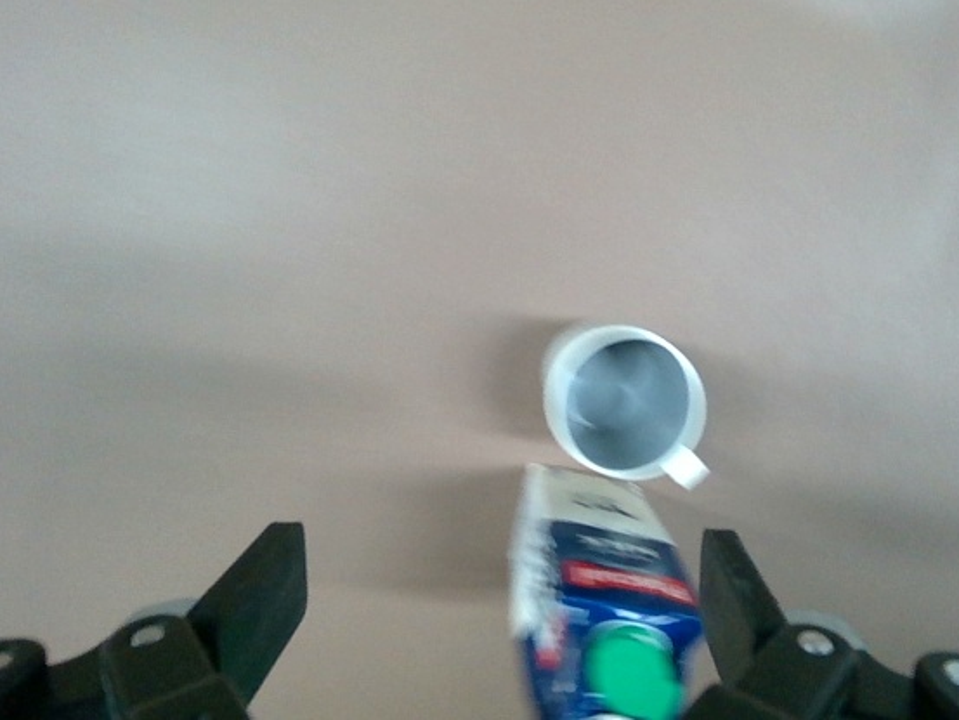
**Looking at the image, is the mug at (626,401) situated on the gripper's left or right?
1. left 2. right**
2

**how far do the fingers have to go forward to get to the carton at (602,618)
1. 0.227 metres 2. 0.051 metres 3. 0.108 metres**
3

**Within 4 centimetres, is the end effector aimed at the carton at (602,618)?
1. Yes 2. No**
2

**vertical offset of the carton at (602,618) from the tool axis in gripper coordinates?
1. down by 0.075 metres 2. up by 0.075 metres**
1

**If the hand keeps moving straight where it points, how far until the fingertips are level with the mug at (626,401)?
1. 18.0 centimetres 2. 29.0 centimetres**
2

